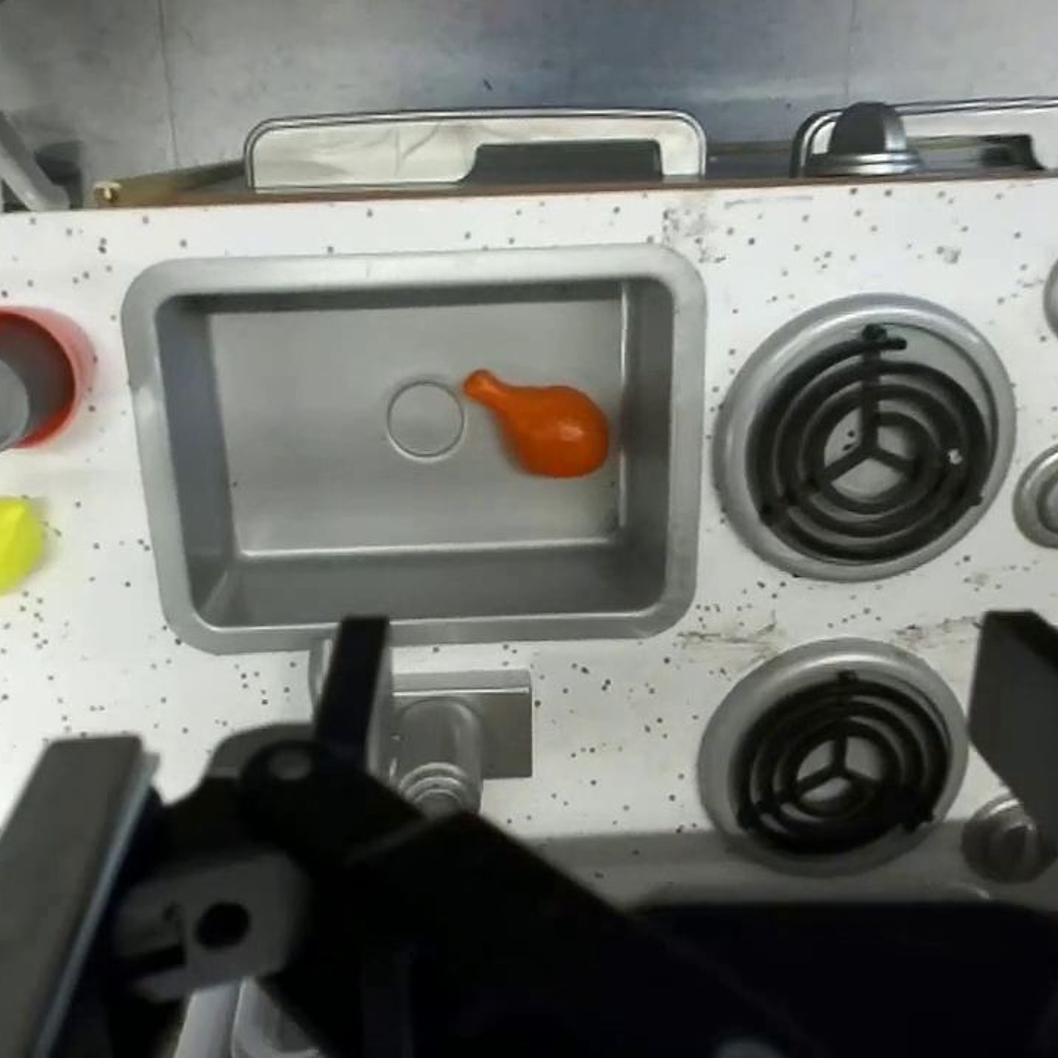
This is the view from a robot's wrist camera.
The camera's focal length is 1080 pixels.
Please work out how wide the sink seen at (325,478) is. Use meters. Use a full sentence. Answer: To fit around the sink seen at (325,478), the fingers should spread 0.174 m.
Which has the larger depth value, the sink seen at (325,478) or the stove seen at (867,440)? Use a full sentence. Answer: As for the sink seen at (325,478) and the stove seen at (867,440), the farther away is the sink.
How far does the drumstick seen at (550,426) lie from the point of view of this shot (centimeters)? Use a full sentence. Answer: The z-distance from the camera to the drumstick seen at (550,426) is 51.2 cm.
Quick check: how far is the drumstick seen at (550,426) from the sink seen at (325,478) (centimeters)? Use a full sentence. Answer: The drumstick seen at (550,426) and the sink seen at (325,478) sit about 13.0 cm from each other.
